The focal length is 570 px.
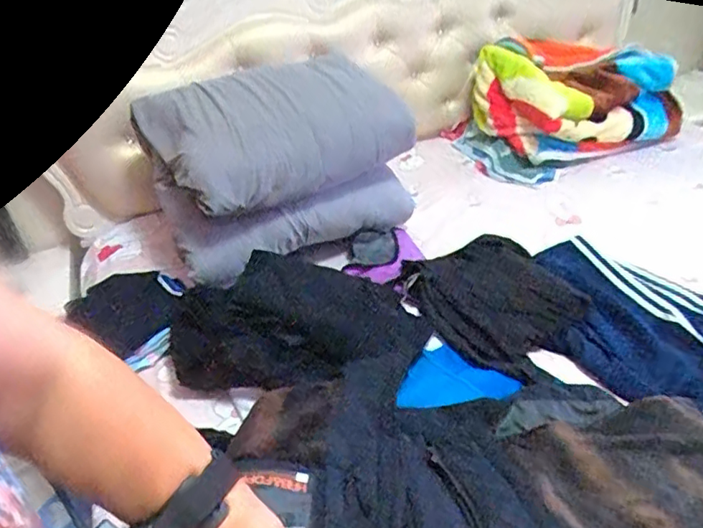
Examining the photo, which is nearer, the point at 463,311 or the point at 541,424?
the point at 541,424

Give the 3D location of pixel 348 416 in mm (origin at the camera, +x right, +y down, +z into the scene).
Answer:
(-3, 202, 751)

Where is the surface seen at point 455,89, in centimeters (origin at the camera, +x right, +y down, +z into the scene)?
(32.1, -53.7, 174.1)

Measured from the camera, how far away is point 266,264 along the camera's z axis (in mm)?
1066

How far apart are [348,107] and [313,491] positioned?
0.806 meters

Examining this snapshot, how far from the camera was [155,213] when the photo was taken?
1413 mm

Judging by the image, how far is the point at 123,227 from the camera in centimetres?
144.4

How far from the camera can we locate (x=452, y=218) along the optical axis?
1524 mm

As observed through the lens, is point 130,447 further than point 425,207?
No

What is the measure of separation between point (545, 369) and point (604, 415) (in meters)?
0.199

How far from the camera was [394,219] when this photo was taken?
4.182 ft

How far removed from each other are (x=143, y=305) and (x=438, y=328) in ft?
1.949

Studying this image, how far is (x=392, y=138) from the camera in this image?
47.18 inches

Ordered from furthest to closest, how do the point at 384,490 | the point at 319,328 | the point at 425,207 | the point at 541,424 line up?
the point at 425,207 → the point at 319,328 → the point at 541,424 → the point at 384,490

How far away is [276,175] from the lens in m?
1.090

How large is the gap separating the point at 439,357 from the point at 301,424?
323 mm

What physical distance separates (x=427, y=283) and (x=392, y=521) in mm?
580

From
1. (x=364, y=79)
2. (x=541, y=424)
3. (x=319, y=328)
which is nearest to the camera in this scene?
(x=541, y=424)

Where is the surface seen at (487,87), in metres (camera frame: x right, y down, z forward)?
(0.389, -0.506, 1.619)

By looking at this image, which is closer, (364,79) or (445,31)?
(364,79)

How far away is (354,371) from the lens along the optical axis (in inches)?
33.84

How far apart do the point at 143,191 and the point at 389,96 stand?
2.176ft

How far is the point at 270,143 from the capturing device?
43.34 inches
